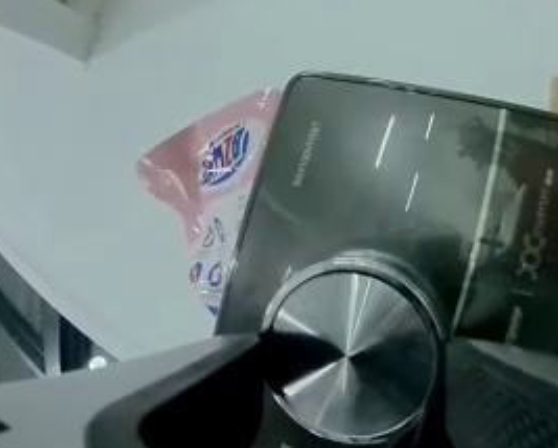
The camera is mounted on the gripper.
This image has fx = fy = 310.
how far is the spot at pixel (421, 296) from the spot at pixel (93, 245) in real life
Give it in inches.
58.5 inches

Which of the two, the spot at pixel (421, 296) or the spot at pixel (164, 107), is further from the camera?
The more distant is the spot at pixel (164, 107).

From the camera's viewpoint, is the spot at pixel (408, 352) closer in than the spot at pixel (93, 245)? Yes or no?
Yes.

